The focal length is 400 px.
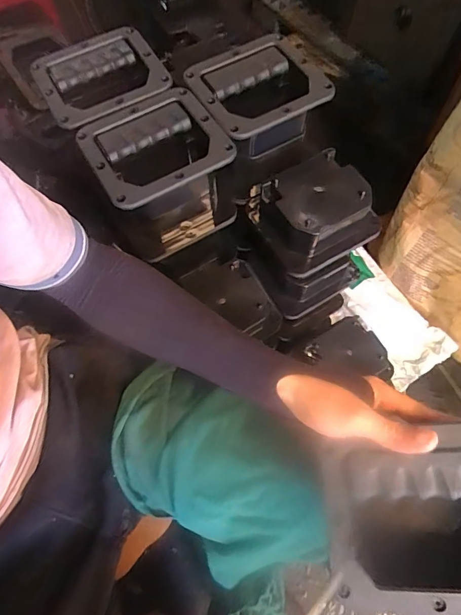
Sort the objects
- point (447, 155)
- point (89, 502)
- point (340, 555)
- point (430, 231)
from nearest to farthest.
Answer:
1. point (340, 555)
2. point (89, 502)
3. point (447, 155)
4. point (430, 231)

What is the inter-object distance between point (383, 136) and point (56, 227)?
1132 millimetres

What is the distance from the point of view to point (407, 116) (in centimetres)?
116.6

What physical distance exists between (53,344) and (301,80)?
462 millimetres

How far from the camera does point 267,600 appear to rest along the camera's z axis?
1.860 feet

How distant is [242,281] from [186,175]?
19.3 cm

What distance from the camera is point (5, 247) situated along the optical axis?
1.051 feet

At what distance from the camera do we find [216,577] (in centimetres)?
50.8

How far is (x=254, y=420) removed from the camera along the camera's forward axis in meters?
0.407

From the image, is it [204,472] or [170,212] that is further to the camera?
[170,212]

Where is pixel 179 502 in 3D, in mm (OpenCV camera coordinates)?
(-52, 198, 411)

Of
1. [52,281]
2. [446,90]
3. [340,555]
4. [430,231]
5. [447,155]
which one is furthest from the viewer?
[446,90]

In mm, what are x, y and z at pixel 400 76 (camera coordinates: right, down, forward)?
(493, -669, 1174)

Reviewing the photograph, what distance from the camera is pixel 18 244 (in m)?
0.325

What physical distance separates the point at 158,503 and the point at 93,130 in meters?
0.422

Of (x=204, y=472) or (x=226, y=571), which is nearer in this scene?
(x=204, y=472)

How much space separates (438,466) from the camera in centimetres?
30.3

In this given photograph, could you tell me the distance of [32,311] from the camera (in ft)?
1.608

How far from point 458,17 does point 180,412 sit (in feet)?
3.953

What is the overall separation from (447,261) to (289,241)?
0.455 m

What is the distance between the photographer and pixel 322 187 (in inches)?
19.88

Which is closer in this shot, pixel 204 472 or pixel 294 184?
pixel 204 472

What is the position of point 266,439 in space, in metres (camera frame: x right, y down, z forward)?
(0.035, 0.130, 0.398)
